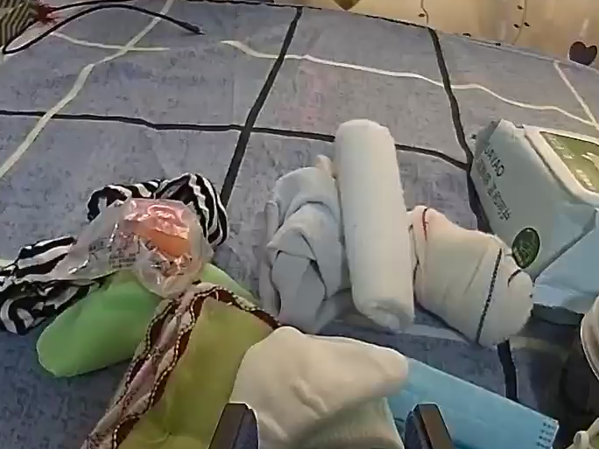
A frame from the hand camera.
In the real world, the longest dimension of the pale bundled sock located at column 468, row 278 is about 3 inches.
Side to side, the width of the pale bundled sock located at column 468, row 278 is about 2 inches.
